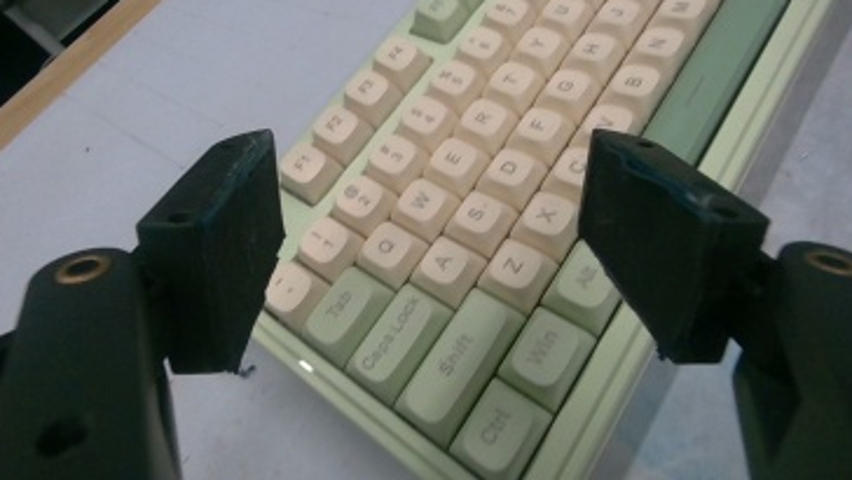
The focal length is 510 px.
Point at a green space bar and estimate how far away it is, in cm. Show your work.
Pixel: (691, 108)
Endpoints: (695, 45), (745, 74)
Size in the image = √((745 - 695)² + (74 - 45)²) = 58 px
Actual size ≈ 1.8 cm
Depth = focal length × actual size / size in the image = 510 × 1.8 / 58 = 15.8 cm
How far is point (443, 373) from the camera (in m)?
0.136
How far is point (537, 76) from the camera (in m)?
0.181
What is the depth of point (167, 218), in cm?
7.4
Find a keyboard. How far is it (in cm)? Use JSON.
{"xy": [621, 24], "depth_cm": 18.1}
